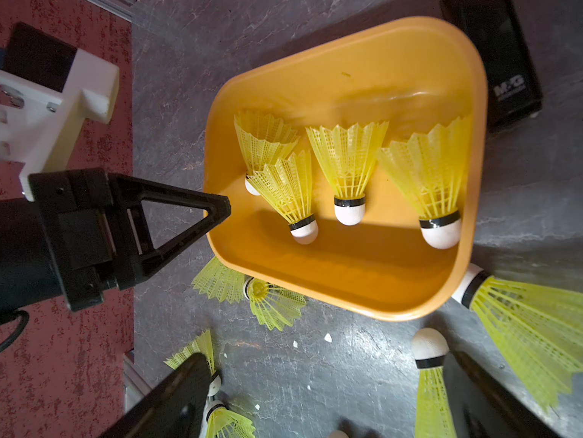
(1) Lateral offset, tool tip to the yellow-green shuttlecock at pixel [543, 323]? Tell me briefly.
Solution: 4.3 inches to the right or so.
